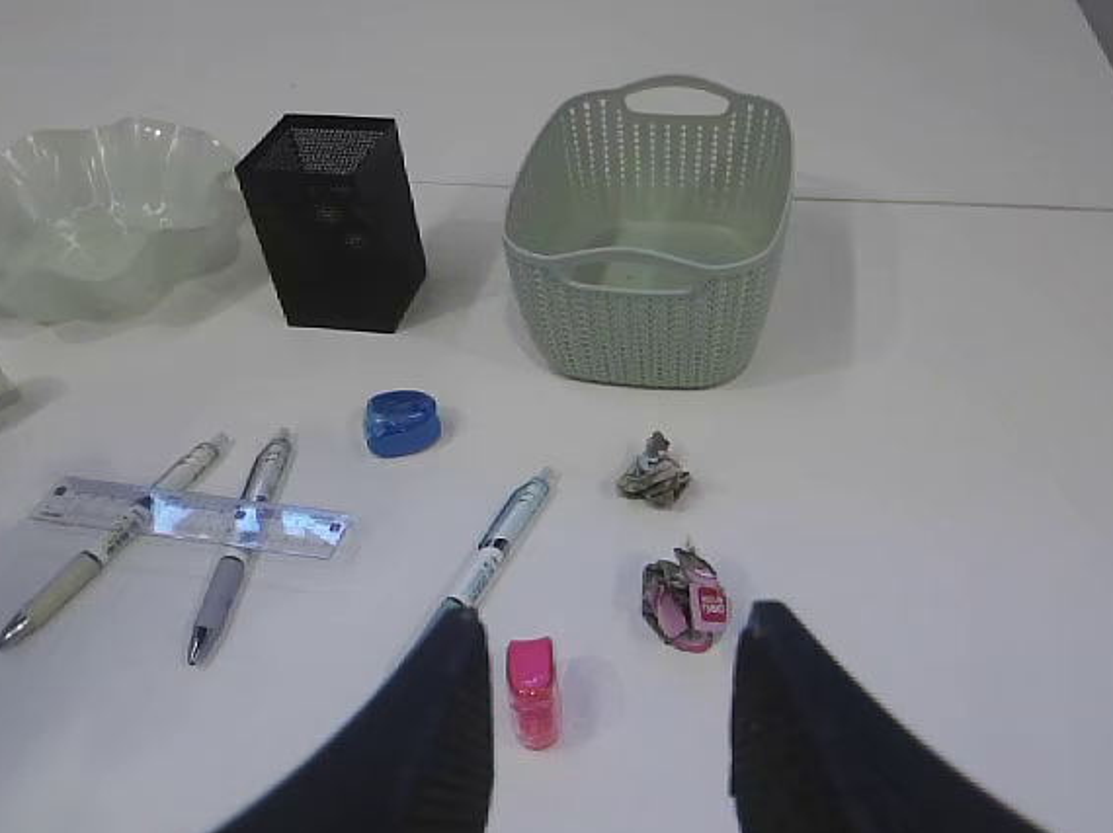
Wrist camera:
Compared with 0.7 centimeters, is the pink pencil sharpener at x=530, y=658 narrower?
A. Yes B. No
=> B
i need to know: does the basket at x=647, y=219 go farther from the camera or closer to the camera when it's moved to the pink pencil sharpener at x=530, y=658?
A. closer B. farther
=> A
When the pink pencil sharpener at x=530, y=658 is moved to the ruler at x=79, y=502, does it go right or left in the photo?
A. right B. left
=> B
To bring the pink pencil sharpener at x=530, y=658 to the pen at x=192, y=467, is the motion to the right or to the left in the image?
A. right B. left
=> B
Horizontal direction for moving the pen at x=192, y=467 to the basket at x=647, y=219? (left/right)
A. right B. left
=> A
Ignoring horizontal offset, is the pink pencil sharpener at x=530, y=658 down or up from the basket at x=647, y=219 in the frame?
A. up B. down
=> B
